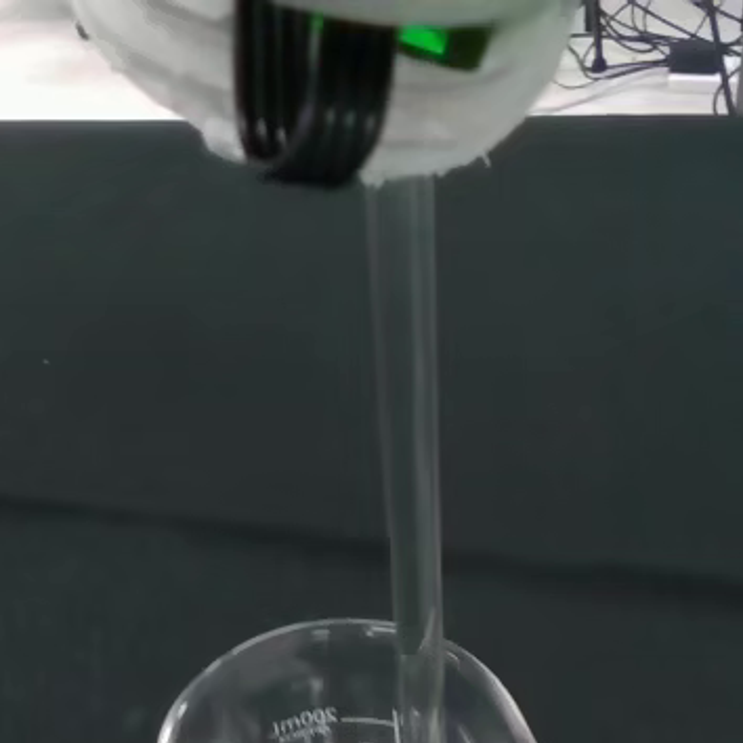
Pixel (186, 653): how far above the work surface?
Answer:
0.0 in.
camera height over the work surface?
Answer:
10.9 in.
